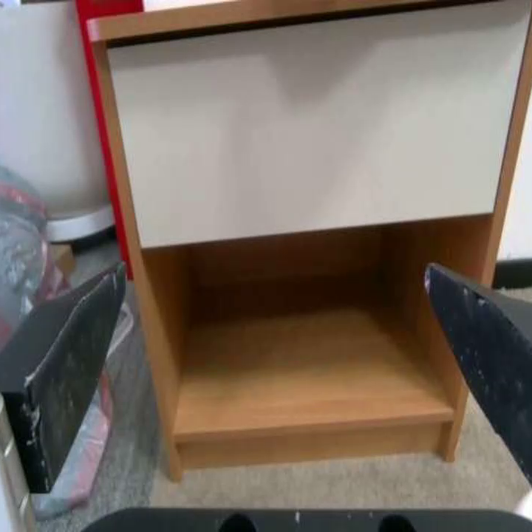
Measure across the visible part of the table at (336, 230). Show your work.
Real size ≈ 38.3 cm
Edges: (128, 246), (504, 218)
Size in the image = sqrt((504 - 128)^2 + (246 - 218)^2) = 377 px
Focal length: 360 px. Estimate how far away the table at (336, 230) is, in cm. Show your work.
Depth = focal length * real size / size in the image = 360 * 38.3 / 377 = 36.6 cm
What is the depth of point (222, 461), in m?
0.509
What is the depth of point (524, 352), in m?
0.080
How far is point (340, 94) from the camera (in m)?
0.317
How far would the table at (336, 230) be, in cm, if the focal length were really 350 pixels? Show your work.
Depth = focal length * real size / size in the image = 350 * 38.3 / 377 = 35.6 cm
